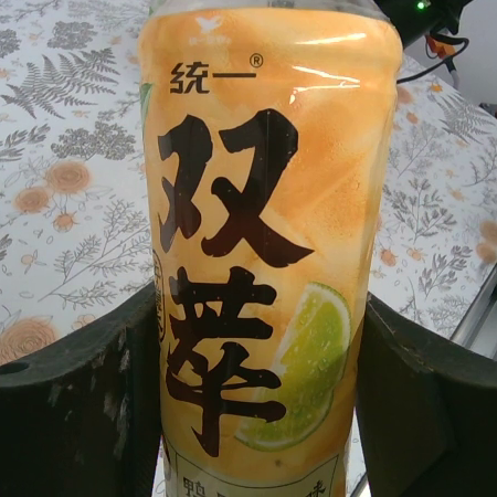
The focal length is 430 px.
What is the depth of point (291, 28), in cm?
7.6
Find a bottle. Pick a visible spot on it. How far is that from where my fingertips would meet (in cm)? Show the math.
Where the fingertips would meet: pixel (257, 287), depth ≈ 14.9 cm
Bottle: pixel (270, 63), depth ≈ 7.7 cm
Forward = object depth − fingertip depth = 7.7 − 14.9 = -7.2 cm
Right of the fingertips ≈ 0.2 cm
Down from the fingertips ≈ -4.9 cm
Straight-line distance = √(forward² + right² + down²) = √((-7.2)² + 0.2² + (-4.9)²) = 8.7 cm
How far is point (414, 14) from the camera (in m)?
0.354
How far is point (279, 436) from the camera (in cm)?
9.7
